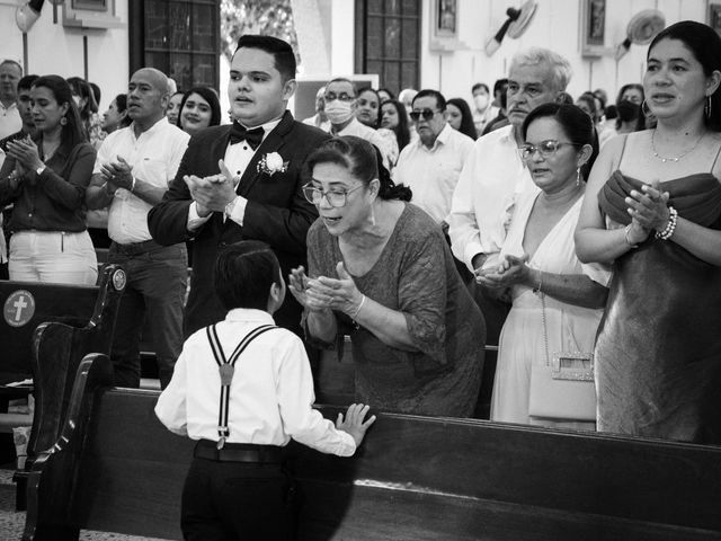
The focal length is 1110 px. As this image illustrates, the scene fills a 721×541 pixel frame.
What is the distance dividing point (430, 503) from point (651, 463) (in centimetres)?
57

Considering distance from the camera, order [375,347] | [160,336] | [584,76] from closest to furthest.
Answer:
[375,347] < [160,336] < [584,76]

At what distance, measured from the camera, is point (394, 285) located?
10.4ft

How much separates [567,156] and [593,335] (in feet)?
1.85

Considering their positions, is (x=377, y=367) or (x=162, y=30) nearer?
(x=377, y=367)

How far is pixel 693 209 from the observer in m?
2.90

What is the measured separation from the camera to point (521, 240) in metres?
3.53

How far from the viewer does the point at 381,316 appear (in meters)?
3.06

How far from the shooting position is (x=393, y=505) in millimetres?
2883

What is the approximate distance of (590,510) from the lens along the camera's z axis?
2.65 meters

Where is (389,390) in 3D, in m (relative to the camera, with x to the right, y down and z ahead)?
(0.08, 0.35, 3.29)

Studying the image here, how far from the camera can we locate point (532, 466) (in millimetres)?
2717

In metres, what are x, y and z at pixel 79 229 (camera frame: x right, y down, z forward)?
(-1.46, -0.21, 5.78)

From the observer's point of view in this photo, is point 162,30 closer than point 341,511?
No

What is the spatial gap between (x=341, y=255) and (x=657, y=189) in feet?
3.07

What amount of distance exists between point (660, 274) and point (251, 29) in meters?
15.5

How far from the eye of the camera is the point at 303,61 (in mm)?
16766

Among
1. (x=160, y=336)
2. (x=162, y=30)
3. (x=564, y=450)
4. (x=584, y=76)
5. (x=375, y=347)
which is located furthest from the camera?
(x=584, y=76)

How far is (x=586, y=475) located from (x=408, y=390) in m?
0.75

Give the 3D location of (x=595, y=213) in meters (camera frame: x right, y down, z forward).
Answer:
(0.66, -0.16, 3.14)

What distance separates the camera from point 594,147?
11.7 feet

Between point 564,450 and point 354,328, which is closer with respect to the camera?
point 564,450

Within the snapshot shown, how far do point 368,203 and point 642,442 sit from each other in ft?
3.38
